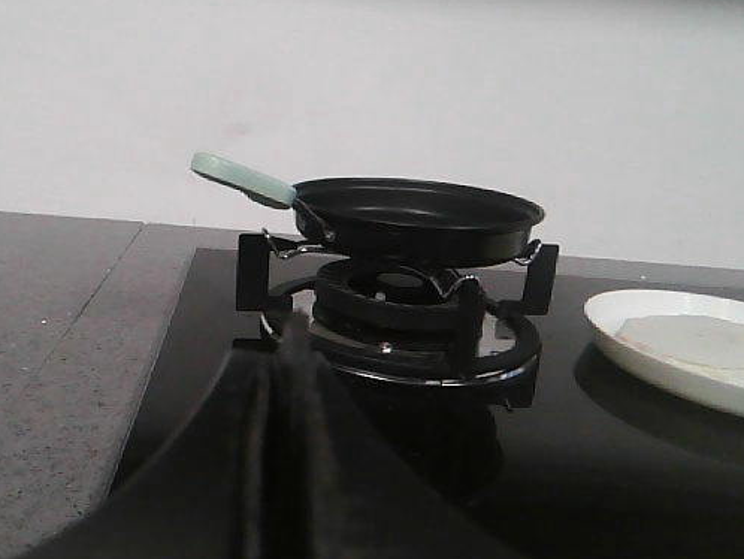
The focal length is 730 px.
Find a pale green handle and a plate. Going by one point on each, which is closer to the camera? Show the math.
Pale green handle: pixel (239, 178), depth ≈ 37.2 cm
Plate: pixel (611, 314), depth ≈ 50.4 cm
Compare the depths: 37.2 < 50.4
Closer: pale green handle
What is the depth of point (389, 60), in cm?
70.5
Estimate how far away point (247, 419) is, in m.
0.095
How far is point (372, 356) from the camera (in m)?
0.410
